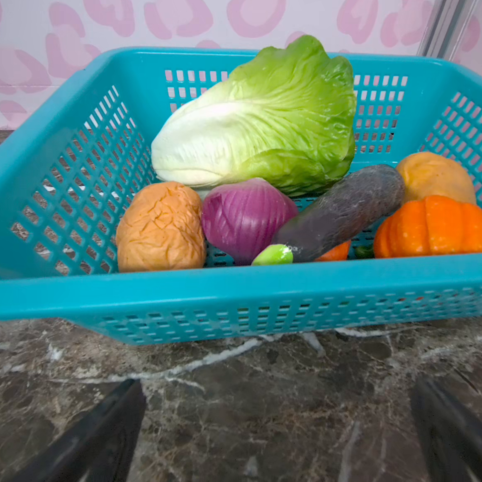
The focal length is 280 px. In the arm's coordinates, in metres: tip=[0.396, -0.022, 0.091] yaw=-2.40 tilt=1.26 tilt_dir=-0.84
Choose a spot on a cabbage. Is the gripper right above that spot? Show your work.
Cabbage: pixel (268, 125)
Going straight down, the gripper lands at: (267, 448)
Gap right in the image: about -0.003 m
Gap up in the image: about 0.179 m
Image right, in the arm's axes = (cos(yaw), sin(yaw)) = (cos(-2.40), sin(-2.40)) = (-0.737, -0.675)
Image up, in the arm's axes = (-sin(yaw), cos(yaw)) = (0.675, -0.737)
Move = gap right * image right + gap up * image up = -0.003 * (-0.737, -0.675) + 0.179 * (0.675, -0.737) = (0.123, -0.130) m
Goal = tip + move = (0.396, -0.022) + (0.123, -0.130) = (0.519, -0.152) m
Length of the move = sqrt(0.123^2 + (-0.130)^2) = 0.179 m
Lined up (within 0.02 m)? 0.179 >= 0.02, so no
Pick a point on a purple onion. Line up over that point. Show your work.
Purple onion: pixel (247, 209)
Going straight down, the gripper lands at: (267, 448)
Gap right in the image: about -0.016 m
Gap up in the image: about 0.108 m
Image right, in the arm's axes = (cos(yaw), sin(yaw)) = (cos(-2.40), sin(-2.40)) = (-0.737, -0.675)
Image up, in the arm's axes = (-sin(yaw), cos(yaw)) = (0.675, -0.737)
Move = gap right * image right + gap up * image up = -0.016 * (-0.737, -0.675) + 0.108 * (0.675, -0.737) = (0.085, -0.069) m
Goal = tip + move = (0.396, -0.022) + (0.085, -0.069) = (0.481, -0.091) m
Length of the move = sqrt(0.085^2 + (-0.069)^2) = 0.109 m
Lined up before the move (within 0.02 m)? 0.109 >= 0.02, so no
